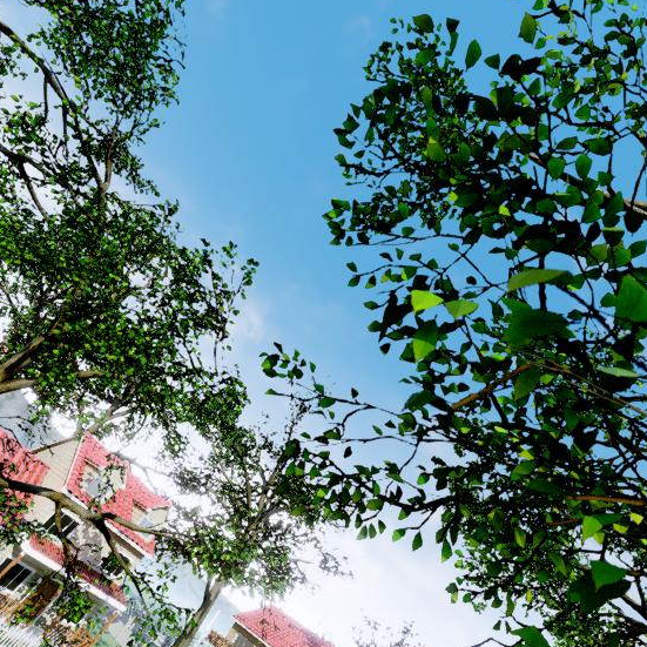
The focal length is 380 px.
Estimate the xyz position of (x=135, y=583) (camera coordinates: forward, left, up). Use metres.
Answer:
(7.92, 3.97, -5.55)

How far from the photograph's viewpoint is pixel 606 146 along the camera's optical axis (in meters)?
1.65

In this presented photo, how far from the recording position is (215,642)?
36.8 meters

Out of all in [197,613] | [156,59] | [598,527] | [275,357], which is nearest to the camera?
[598,527]

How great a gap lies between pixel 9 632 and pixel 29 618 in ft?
14.4

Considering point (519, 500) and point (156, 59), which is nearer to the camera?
point (519, 500)

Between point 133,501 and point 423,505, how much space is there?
31.6 m

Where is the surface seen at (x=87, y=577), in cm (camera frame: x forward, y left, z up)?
(2263, 1417, -1539)

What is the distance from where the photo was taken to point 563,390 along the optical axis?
6.14 ft

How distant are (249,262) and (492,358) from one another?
506 cm

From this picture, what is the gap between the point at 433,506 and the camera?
92.9 inches

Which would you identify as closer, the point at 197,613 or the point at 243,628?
the point at 197,613

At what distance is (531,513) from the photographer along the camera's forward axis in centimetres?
770

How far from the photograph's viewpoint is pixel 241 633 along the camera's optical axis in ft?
129

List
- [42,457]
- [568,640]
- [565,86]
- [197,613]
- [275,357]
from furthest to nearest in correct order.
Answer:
1. [197,613]
2. [42,457]
3. [568,640]
4. [275,357]
5. [565,86]

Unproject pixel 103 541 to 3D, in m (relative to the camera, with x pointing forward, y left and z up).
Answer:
(24.70, 14.33, -14.44)

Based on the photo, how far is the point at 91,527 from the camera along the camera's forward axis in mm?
24122

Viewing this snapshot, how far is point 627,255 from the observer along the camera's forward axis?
4.60ft

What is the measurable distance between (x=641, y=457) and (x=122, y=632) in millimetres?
46711

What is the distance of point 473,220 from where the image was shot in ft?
6.25

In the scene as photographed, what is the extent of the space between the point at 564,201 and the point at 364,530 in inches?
92.1

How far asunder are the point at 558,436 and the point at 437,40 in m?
13.2

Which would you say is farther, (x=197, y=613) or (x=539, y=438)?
(x=197, y=613)
